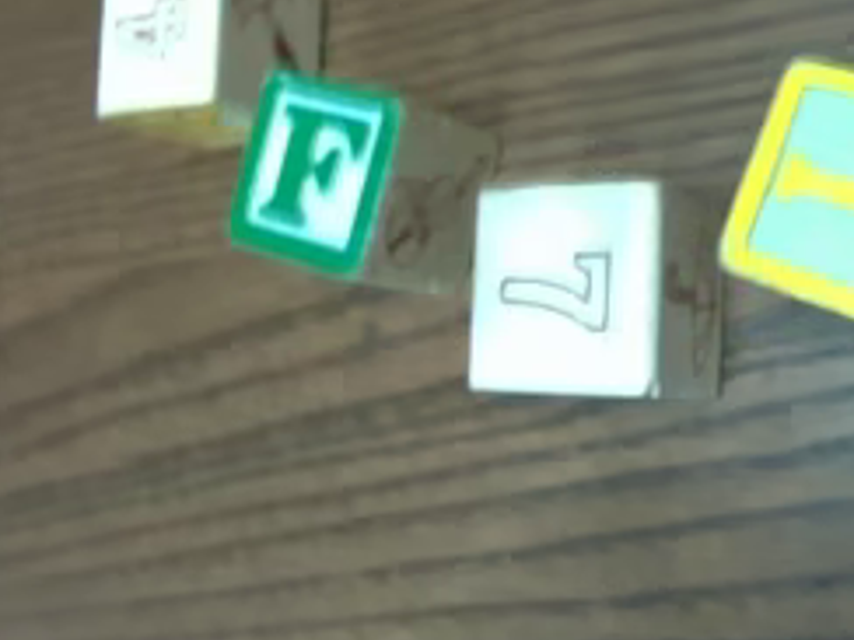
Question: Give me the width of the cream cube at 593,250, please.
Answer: around 37 millimetres

